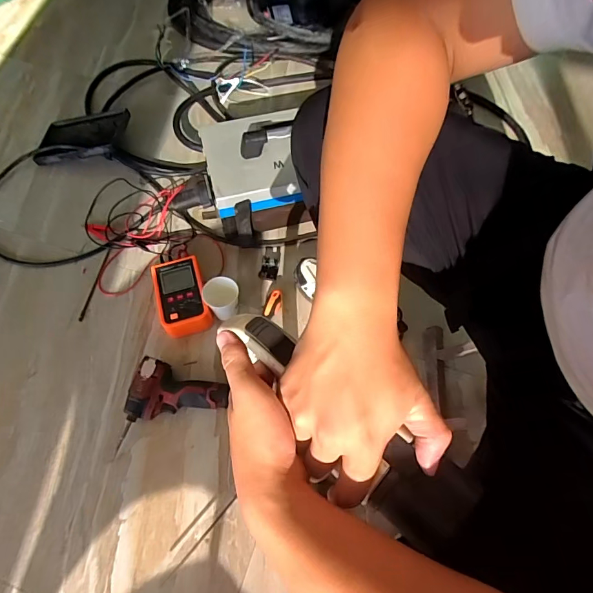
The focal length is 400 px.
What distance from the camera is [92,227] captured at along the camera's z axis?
1.01 meters

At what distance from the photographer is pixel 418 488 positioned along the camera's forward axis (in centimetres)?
26.9

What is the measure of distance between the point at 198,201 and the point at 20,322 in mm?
486

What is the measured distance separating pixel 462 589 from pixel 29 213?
121.2cm

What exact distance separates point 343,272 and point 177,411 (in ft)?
2.05

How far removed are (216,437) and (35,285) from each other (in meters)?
0.58

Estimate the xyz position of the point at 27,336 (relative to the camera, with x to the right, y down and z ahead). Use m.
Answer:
(-0.591, 0.089, 0.871)

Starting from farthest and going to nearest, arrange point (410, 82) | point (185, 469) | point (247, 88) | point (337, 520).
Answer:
point (247, 88) → point (185, 469) → point (410, 82) → point (337, 520)

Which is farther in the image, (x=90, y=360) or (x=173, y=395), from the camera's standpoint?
(x=90, y=360)

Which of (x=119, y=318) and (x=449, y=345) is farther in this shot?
(x=119, y=318)

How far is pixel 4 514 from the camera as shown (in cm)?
70.7

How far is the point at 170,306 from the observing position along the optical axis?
2.751ft

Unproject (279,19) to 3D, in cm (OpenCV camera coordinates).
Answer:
(-5.7, -92.7, 132.5)

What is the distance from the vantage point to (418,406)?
26.9 cm

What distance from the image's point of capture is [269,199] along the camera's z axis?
2.908 feet

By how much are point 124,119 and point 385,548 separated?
127.9 cm

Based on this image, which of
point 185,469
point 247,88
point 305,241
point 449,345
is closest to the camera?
point 185,469

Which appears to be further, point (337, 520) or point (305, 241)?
point (305, 241)

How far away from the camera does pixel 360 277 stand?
0.26 metres

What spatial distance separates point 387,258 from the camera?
26.4 centimetres

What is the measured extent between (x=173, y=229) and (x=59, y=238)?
0.29m

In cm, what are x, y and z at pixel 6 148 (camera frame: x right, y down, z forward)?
(-91.9, -46.9, 125.6)

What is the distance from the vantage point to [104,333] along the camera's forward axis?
88.0cm
